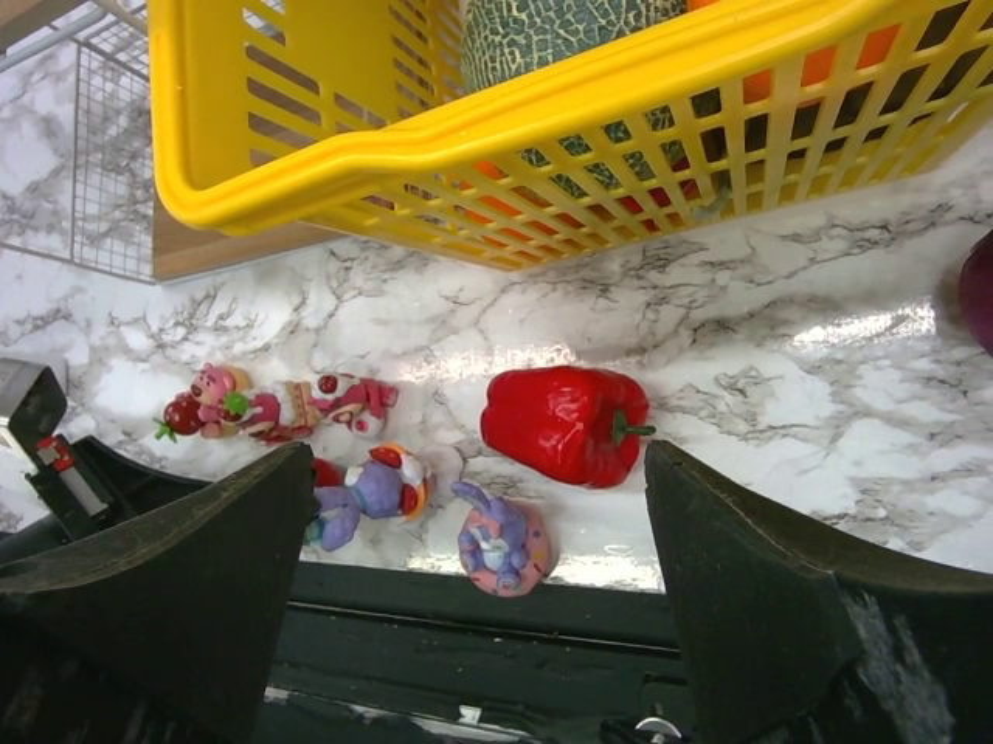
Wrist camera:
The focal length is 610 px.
Horizontally, the red bell pepper located at (570, 422) is offset from the gripper to the right.
Seen from the camera, the red bell pepper located at (570, 422) lies at a depth of 32 centimetres.
